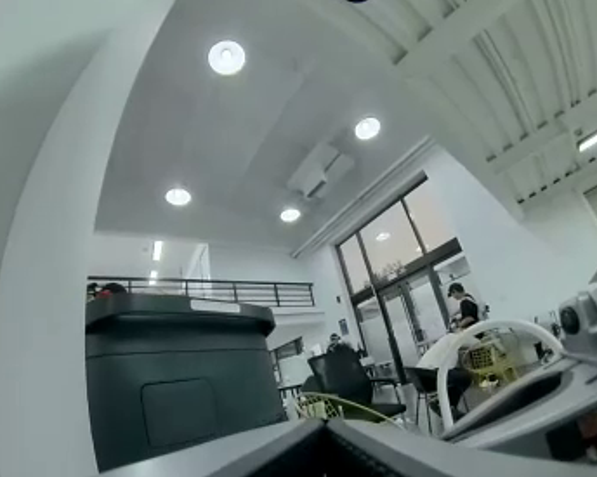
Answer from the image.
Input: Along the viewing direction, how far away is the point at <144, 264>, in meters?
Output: ~5.682 meters.
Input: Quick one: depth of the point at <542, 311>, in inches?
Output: ~119.8 inches.
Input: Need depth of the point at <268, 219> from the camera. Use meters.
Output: ~6.732 meters.
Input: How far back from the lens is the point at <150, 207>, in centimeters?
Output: ~541.9 centimeters.
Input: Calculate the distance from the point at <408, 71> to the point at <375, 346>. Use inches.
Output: ~225.0 inches.
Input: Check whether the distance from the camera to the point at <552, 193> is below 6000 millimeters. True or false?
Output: True.
